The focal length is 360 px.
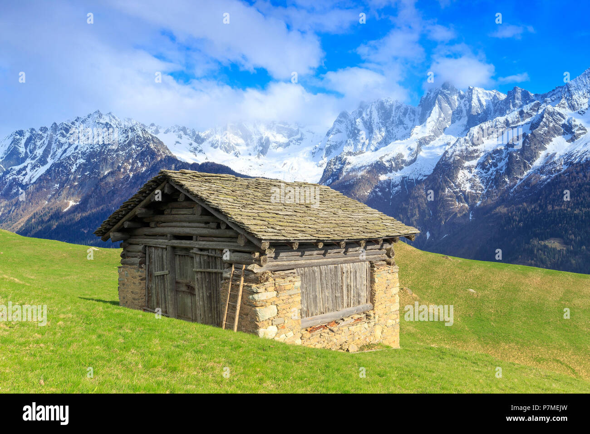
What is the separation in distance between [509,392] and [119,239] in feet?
52.4

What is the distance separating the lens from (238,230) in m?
11.7

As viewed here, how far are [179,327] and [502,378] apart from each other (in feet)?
35.9

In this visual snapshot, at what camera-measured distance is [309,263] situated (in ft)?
45.2

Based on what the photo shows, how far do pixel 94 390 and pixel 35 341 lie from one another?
10.3ft

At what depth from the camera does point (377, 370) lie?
10.2 m

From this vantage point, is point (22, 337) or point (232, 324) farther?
point (232, 324)

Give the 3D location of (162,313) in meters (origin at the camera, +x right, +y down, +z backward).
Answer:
(-5.65, 4.08, -15.37)

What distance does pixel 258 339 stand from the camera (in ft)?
36.2

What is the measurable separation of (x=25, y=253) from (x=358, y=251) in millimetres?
36140

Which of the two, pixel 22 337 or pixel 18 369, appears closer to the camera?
pixel 18 369

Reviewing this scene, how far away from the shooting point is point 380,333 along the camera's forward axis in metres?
16.8

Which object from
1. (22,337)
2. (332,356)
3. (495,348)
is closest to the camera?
(22,337)

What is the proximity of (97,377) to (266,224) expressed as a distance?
267 inches

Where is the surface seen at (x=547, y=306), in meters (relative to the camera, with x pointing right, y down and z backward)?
(21.34, 7.59, -30.56)

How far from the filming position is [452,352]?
55.0 ft

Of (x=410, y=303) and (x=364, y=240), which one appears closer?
(x=364, y=240)

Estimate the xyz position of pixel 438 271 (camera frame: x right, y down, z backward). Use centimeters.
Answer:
(1489, 562, -3744)

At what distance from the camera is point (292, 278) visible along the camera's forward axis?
12688 millimetres

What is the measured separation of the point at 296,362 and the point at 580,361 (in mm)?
23479

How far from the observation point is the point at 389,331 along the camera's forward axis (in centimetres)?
1719

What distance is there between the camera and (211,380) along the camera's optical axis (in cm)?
761

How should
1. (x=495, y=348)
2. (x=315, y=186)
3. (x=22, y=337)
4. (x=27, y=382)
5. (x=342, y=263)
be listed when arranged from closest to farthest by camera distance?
(x=27, y=382)
(x=22, y=337)
(x=342, y=263)
(x=315, y=186)
(x=495, y=348)
